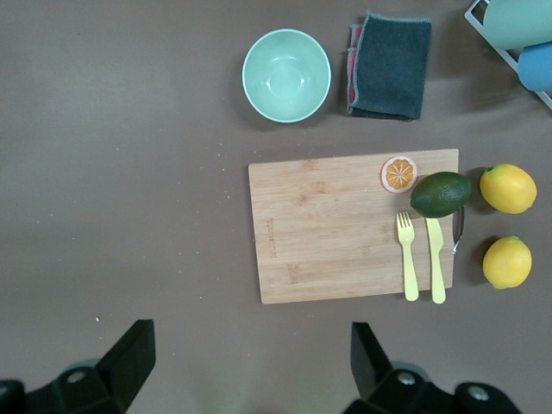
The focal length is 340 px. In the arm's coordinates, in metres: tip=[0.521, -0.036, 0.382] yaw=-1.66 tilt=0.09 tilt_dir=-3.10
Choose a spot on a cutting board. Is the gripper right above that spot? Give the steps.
Cutting board: pixel (326, 241)
Spot straight below the gripper: (266, 198)
Error right in the picture ≈ 0.098 m
Error up in the picture ≈ -0.073 m
Picture right, in the arm's axes = (cos(yaw), sin(yaw)) = (cos(-1.66), sin(-1.66)) = (-0.089, -0.996)
Picture up, in the arm's axes = (-sin(yaw), cos(yaw)) = (0.996, -0.089)
Move = error right · picture right + error up · picture up = 0.098 · (-0.089, -0.996) + (-0.073) · (0.996, -0.089) = (-0.081, -0.091) m
New position = tip + move = (0.521, -0.036) + (-0.081, -0.091) = (0.440, -0.127) m
Distance to move = √((-0.081)² + (-0.091)²) = 0.122 m
Lined up (within 0.02 m)? 0.122 ≥ 0.02, so no
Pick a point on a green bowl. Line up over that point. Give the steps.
Green bowl: pixel (286, 73)
Spot straight below the gripper: (266, 198)
Error right in the picture ≈ 0.034 m
Error up in the picture ≈ 0.187 m
Picture right, in the arm's axes = (cos(yaw), sin(yaw)) = (cos(-1.66), sin(-1.66)) = (-0.089, -0.996)
Picture up, in the arm's axes = (-sin(yaw), cos(yaw)) = (0.996, -0.089)
Move = error right · picture right + error up · picture up = 0.034 · (-0.089, -0.996) + 0.187 · (0.996, -0.089) = (0.183, -0.051) m
New position = tip + move = (0.521, -0.036) + (0.183, -0.051) = (0.704, -0.087) m
Distance to move = √(0.183² + (-0.051)²) = 0.190 m
Lined up before the move (within 0.02 m)? 0.190 ≥ 0.02, so no
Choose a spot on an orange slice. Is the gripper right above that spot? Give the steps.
Orange slice: pixel (399, 172)
Spot straight below the gripper: (266, 198)
Error right in the picture ≈ 0.209 m
Error up in the picture ≈ 0.040 m
Picture right, in the arm's axes = (cos(yaw), sin(yaw)) = (cos(-1.66), sin(-1.66)) = (-0.089, -0.996)
Picture up, in the arm's axes = (-sin(yaw), cos(yaw)) = (0.996, -0.089)
Move = error right · picture right + error up · picture up = 0.209 · (-0.089, -0.996) + 0.040 · (0.996, -0.089) = (0.021, -0.212) m
New position = tip + move = (0.521, -0.036) + (0.021, -0.212) = (0.542, -0.248) m
Distance to move = √(0.021² + (-0.212)²) = 0.213 m
Lined up (within 0.02 m)? 0.213 ≥ 0.02, so no
